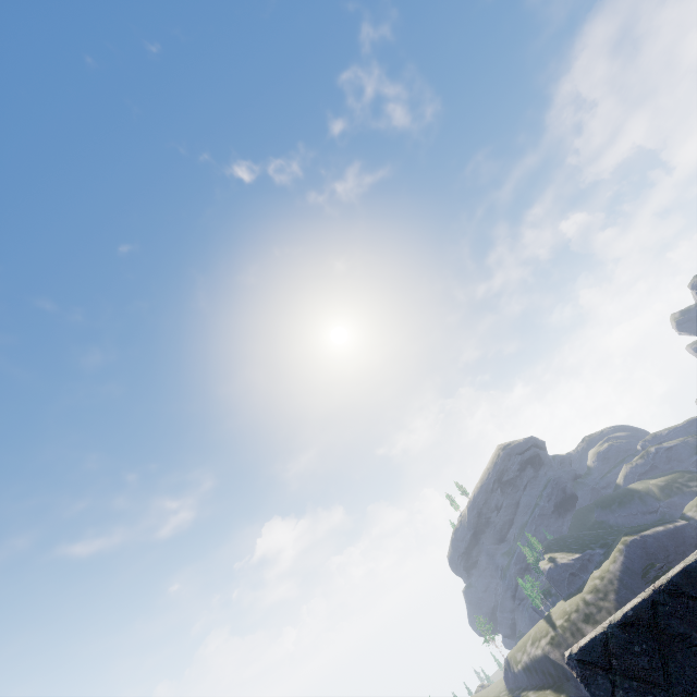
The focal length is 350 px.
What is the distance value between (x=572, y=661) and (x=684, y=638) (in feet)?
2.16

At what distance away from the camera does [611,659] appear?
2.20 metres

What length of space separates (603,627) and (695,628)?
47cm

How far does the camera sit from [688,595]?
214 centimetres

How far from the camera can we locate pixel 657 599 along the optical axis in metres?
2.20

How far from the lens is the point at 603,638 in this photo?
2.24 m

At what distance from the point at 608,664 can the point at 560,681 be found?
116m

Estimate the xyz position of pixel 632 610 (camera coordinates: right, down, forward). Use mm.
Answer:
(1822, 1682, 2238)

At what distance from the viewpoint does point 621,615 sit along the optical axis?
226cm

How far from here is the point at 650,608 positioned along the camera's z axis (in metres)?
2.20

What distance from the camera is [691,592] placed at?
2.14 m

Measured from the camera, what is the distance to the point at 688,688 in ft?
6.60

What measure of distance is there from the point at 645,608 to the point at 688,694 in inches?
16.1

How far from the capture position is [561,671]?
7919 cm

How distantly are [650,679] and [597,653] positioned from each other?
0.26 m

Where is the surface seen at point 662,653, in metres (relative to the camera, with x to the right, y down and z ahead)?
(1.90, 1.85, 2.11)

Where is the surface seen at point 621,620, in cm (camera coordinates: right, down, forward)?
(176, 175, 224)
